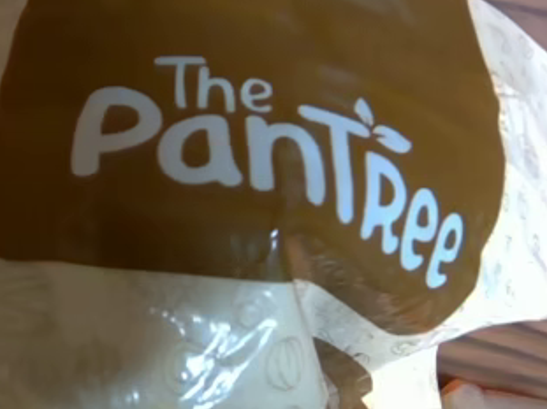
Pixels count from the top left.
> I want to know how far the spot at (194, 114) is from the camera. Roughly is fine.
about 3 inches
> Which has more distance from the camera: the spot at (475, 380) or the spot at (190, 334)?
the spot at (475, 380)
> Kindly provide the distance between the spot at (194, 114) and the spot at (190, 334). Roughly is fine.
about 1 inch
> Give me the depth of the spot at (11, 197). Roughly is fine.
about 2 inches
